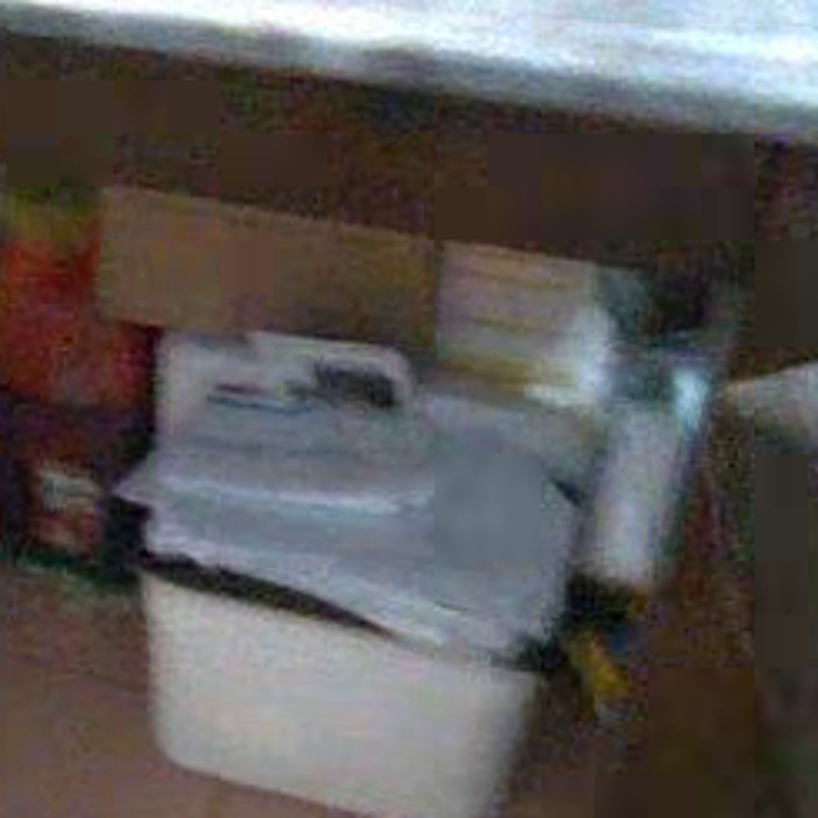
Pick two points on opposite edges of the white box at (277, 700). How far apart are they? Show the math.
Physical size: about 28.6 cm
Edges: (150, 668), (512, 761)
Size in the image = sqrt((512 - 150)^2 + (761 - 668)^2) = 374 px
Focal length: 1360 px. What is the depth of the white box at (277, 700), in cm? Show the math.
Distance from the camera = focal length * physical size / size in the image = 1360 * 28.6 / 374 = 104.0 cm
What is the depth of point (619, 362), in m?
1.169
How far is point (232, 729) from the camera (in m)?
1.083
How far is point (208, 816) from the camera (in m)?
1.091
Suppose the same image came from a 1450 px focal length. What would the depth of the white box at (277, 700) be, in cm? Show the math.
Distance from the camera = focal length * physical size / size in the image = 1450 * 28.6 / 374 = 110.9 cm
